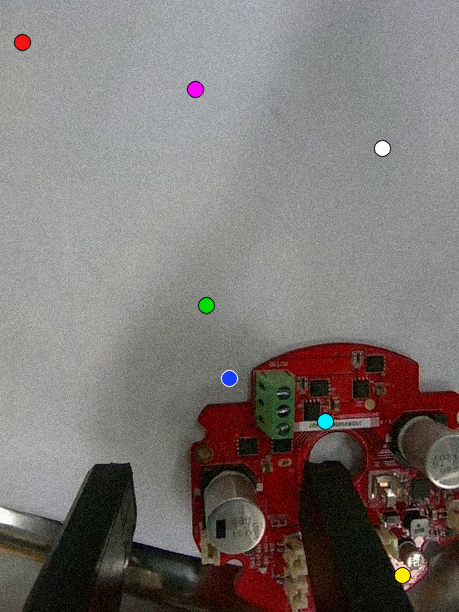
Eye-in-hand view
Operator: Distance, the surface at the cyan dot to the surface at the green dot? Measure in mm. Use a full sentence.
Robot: The distance of the surface at the cyan dot from the surface at the green dot is about 52 millimetres.
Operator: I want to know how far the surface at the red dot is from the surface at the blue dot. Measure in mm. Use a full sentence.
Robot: The distance of the surface at the red dot from the surface at the blue dot is about 105 millimetres.
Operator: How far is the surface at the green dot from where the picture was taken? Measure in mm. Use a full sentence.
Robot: Measured from the camera, the surface at the green dot is 111 millimetres away.
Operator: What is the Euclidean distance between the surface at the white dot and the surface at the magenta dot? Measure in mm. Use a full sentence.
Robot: The surface at the magenta dot lies at a distance from the surface at the white dot of about 55 millimetres.
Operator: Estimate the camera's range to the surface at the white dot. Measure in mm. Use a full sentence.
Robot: From the lens, the surface at the white dot is about 106 millimetres away.
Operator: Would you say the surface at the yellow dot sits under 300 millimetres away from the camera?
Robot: yep
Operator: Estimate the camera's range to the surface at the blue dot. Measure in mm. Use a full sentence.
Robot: Seen from the camera, the surface at the blue dot lies at a depth of 116 millimetres.
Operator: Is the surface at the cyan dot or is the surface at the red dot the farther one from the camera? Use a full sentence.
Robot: In terms of distance to the camera, between the surface at the cyan dot and the surface at the red dot the larger belongs to the surface at the cyan dot.
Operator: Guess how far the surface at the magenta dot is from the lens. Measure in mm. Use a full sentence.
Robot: From the lens, the surface at the magenta dot is about 98 millimetres away.
